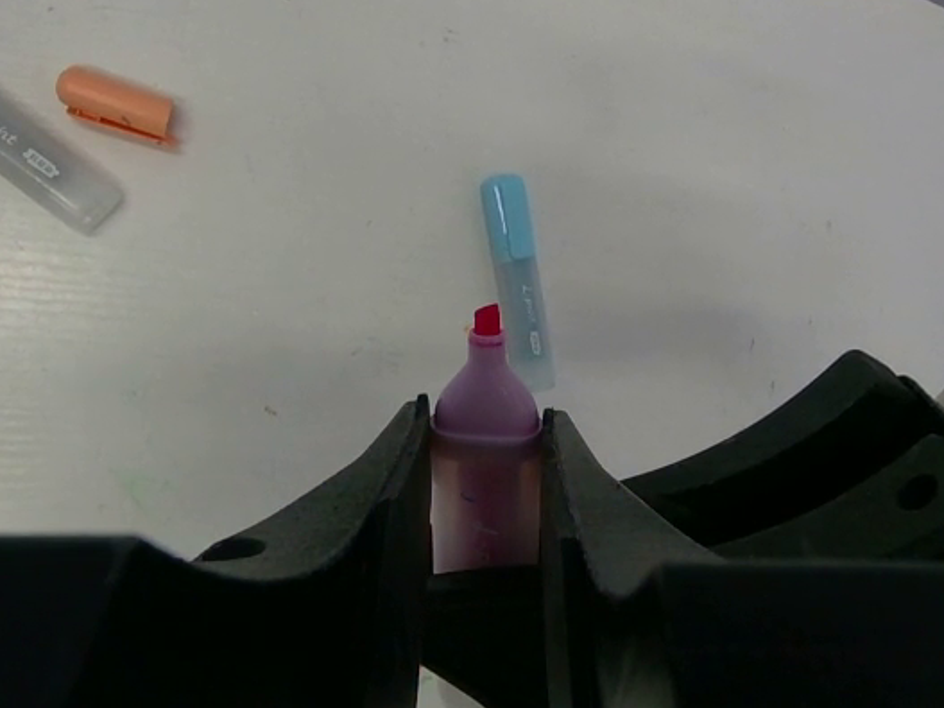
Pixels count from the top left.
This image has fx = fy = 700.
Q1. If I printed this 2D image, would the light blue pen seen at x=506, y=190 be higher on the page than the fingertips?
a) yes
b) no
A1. a

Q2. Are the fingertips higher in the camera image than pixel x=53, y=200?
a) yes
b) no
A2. b

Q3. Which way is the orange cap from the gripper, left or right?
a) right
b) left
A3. b

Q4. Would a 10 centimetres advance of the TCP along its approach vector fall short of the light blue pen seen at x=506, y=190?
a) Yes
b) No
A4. a

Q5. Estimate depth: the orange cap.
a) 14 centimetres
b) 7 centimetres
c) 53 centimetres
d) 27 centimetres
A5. d

